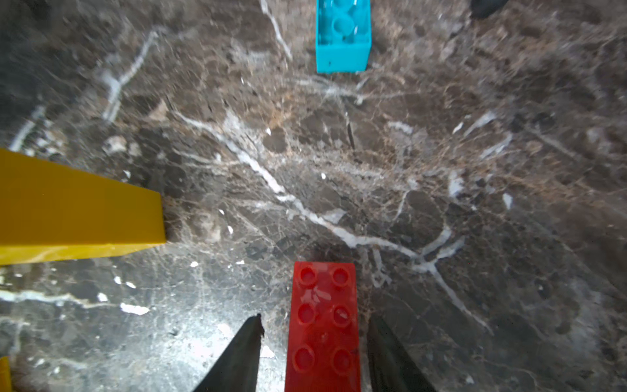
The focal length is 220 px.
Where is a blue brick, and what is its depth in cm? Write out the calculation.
Pixel: (343, 17)
Endpoints: (316, 36), (371, 36)
Apparent size = 371 - 316 = 55 px
Real size ≈ 3.2 cm
Distance = focal length × real size / apparent size = 220 × 3.2 / 55 = 12.8 cm
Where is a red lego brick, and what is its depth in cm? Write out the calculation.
Pixel: (323, 345)
Endpoints: (289, 326), (358, 326)
Apparent size = 358 - 289 = 69 px
Real size ≈ 3.1 cm
Distance = focal length × real size / apparent size = 220 × 3.1 / 69 = 9.9 cm
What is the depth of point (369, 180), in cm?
13.8
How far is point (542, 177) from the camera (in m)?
0.13
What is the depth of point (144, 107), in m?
0.15
